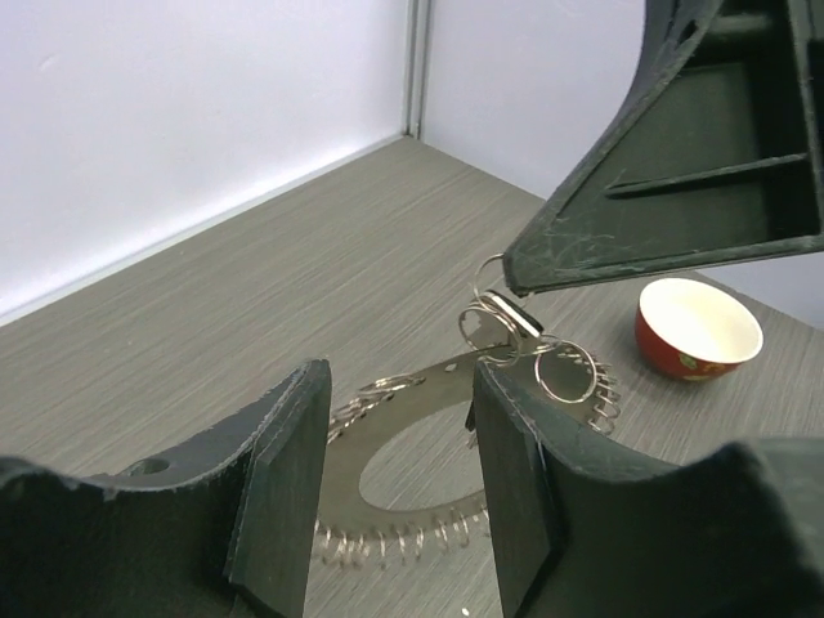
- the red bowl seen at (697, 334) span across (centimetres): 11.6
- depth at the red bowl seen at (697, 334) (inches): 20.5
